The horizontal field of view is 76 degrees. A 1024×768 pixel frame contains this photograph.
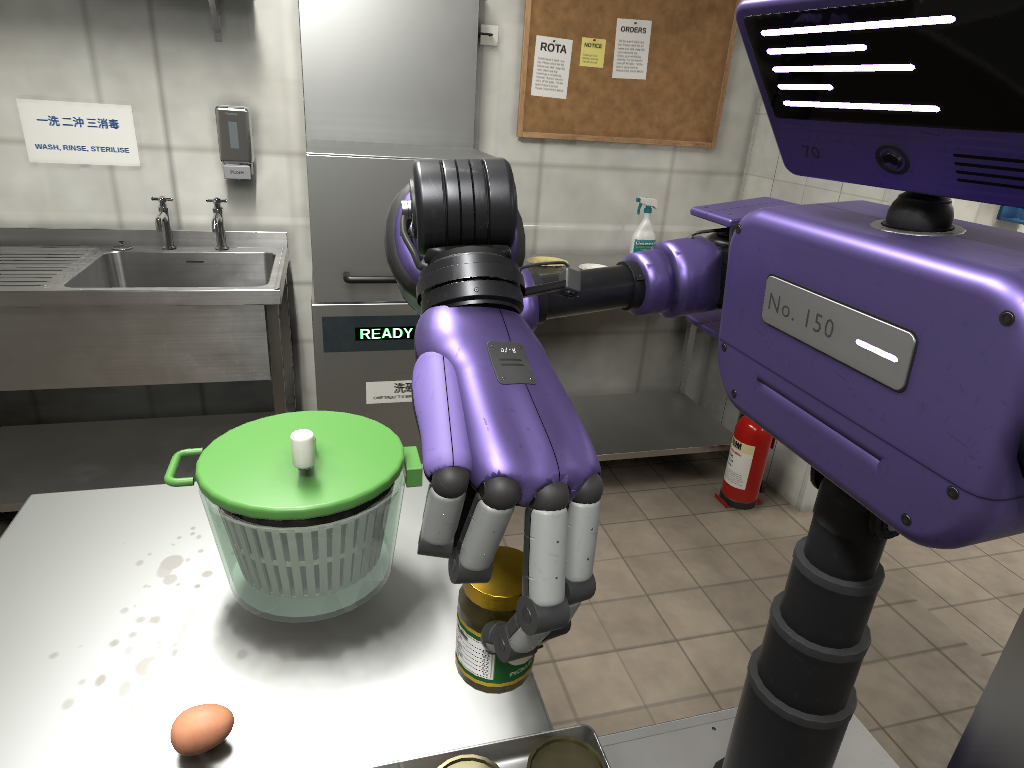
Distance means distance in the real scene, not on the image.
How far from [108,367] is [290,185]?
946 mm

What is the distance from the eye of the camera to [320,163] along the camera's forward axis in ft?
6.155

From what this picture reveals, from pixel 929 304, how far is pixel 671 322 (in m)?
2.520

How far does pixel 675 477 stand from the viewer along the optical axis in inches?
113.61

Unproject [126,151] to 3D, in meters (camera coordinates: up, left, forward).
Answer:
(0.817, 1.355, 2.289)

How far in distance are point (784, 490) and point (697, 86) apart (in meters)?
1.742

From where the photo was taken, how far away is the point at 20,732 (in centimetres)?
63.4

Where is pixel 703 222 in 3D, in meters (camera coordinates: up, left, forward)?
(0.743, -0.880, 2.994)

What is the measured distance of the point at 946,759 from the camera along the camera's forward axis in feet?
5.490

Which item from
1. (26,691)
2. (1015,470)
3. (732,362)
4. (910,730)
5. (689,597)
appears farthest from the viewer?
(689,597)

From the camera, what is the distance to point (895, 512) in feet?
2.482

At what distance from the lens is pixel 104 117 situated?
2.233 meters

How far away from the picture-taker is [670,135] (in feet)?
9.098

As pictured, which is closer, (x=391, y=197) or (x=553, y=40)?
(x=391, y=197)

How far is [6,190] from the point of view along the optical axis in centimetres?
224.7

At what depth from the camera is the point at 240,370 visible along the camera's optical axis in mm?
2079

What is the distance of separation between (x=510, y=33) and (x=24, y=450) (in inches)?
93.10

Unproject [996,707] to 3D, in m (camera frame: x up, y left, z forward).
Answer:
(-0.626, -0.937, 1.260)

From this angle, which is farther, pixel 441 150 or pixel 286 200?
pixel 286 200

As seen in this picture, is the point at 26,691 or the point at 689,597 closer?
the point at 26,691

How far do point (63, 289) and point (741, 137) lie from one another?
2.642 meters

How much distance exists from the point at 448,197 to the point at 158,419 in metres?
2.552

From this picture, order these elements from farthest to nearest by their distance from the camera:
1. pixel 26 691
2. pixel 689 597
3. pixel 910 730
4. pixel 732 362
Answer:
pixel 689 597, pixel 910 730, pixel 732 362, pixel 26 691
